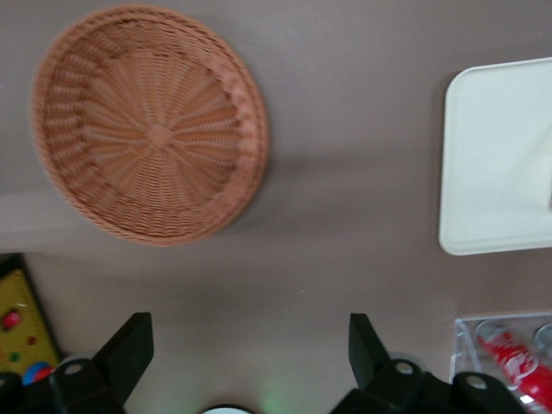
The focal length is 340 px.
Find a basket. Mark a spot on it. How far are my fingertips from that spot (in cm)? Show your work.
Where the fingertips would meet: pixel (253, 318), depth: about 16.3 cm
Basket: pixel (150, 116), depth: about 44.9 cm
Forward = object depth - fingertip depth = 44.9 - 16.3 = 28.6 cm
Right of the fingertips: about -16.0 cm
Down from the fingertips: about -18.0 cm
Total distance = sqrt(forward^2 + right^2 + down^2) = sqrt(28.6^2 + (-16.0)^2 + (-18.0)^2) = 37.4 cm
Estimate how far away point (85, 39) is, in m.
0.387
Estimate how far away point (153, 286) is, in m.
0.553
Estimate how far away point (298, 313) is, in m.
0.562
